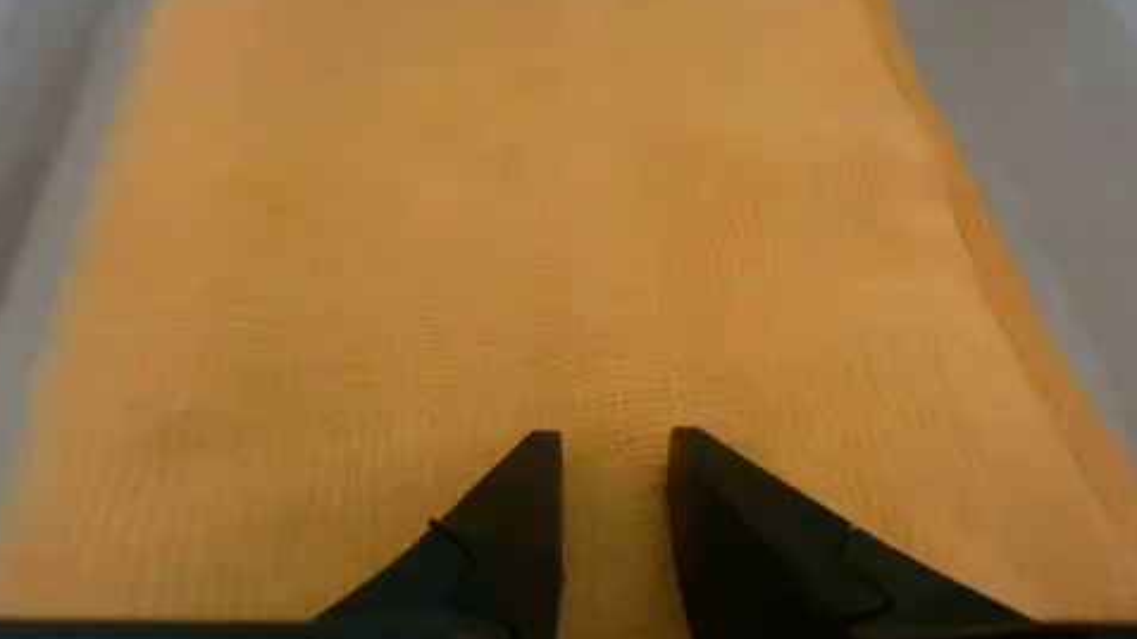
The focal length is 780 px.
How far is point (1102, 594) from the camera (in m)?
0.113
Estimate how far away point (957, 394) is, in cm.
12.8
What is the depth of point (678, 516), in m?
0.097
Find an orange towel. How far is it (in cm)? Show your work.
Location: (537, 182)
Edge pixels: (60, 321), (1035, 321)
Apparent span = 1035 − 60 = 975 px
True span ≈ 16.8 cm
Distance from the camera = focal length × true span / apparent span = 780 × 16.8 / 975 = 13.4 cm
